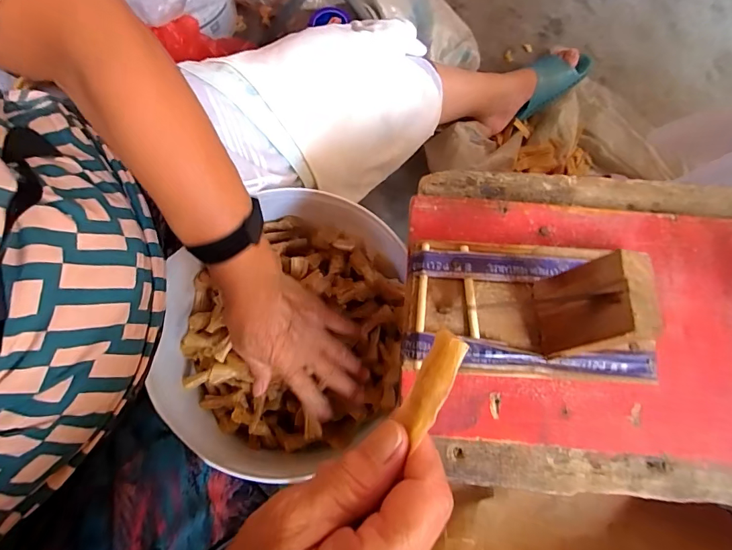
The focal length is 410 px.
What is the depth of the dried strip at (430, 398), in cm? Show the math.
Edges: (467, 344), (409, 452)
Physical size ≈ 5.2 cm
Size in the image = √((467 - 409)² + (452 - 344)²) = 123 px
Distance = focal length · physical size / size in the image = 410 · 5.2 / 123 = 17.3 cm
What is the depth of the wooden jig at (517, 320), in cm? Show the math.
Edges: (408, 310), (662, 323)
Physical size ≈ 14.5 cm
Size in the image = √((662 - 408)² + (323 - 310)²) = 254 px
Distance = focal length · physical size / size in the image = 410 · 14.5 / 254 = 23.4 cm
